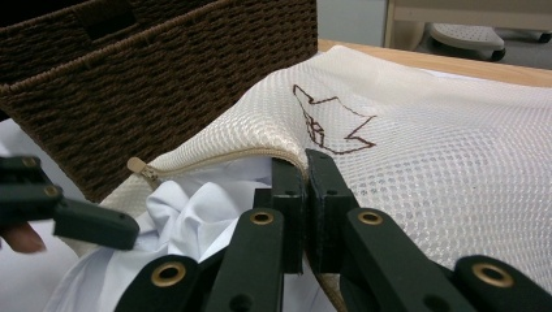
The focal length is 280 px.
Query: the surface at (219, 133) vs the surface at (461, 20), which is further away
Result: surface at (461, 20)
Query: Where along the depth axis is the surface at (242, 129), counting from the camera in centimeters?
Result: 12.4
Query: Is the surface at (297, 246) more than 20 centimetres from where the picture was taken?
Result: No.
